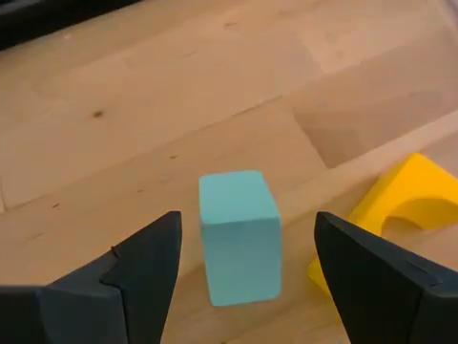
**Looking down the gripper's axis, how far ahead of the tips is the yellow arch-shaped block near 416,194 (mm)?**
About 21 mm, forward only.

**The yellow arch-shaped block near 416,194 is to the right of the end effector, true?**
yes

